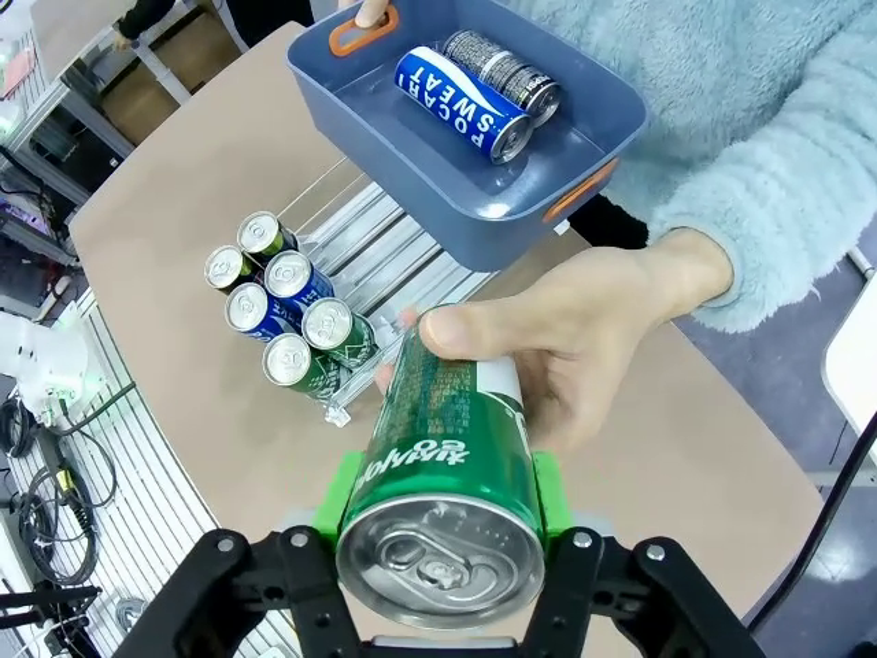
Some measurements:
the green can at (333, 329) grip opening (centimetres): 5
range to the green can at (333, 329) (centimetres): 47
